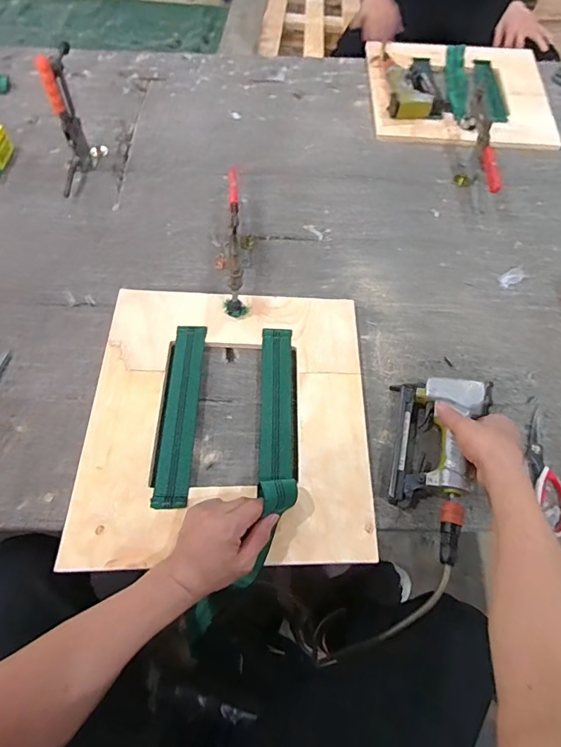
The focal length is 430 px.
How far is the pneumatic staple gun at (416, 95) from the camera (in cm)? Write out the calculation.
Opposite edges: (387, 106), (446, 106)
Physical span ≈ 14.3 cm
Apparent span = 446 - 387 = 59 px
Distance = focal length * physical span / apparent span = 430 * 14.3 / 59 = 104.2 cm
